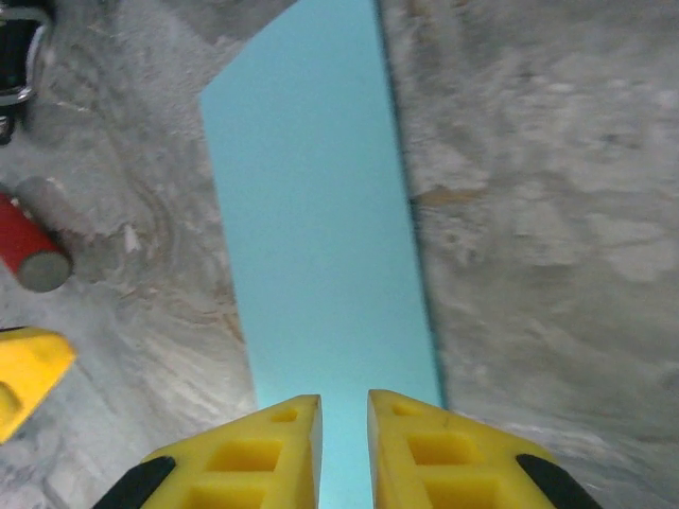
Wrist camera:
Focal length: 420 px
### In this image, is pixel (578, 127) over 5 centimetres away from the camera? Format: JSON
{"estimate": true}

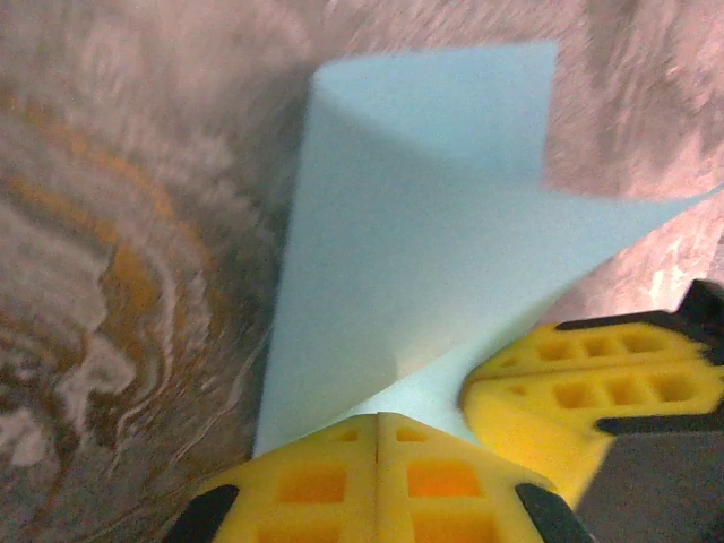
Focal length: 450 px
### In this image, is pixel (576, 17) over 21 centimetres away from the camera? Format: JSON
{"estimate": false}

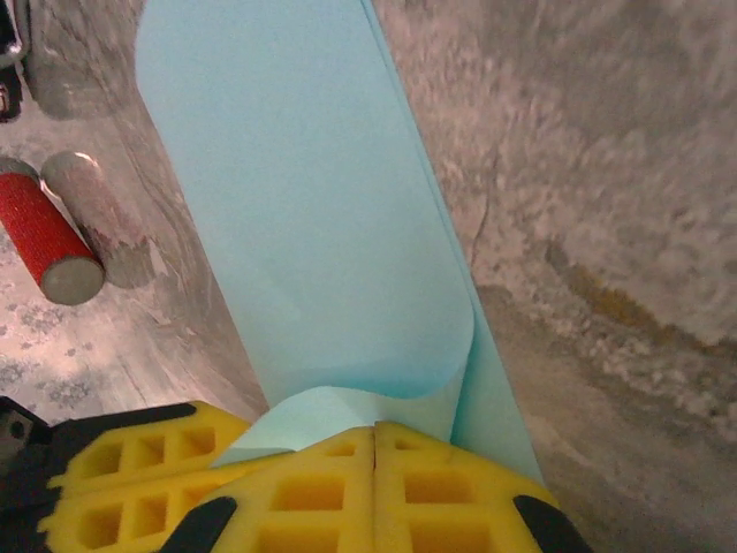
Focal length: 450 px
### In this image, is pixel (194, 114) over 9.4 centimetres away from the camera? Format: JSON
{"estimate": true}

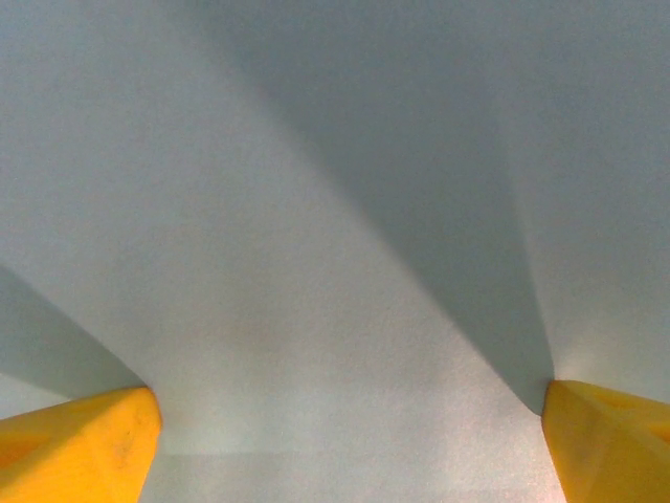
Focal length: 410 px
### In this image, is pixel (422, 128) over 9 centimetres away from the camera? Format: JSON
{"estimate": false}

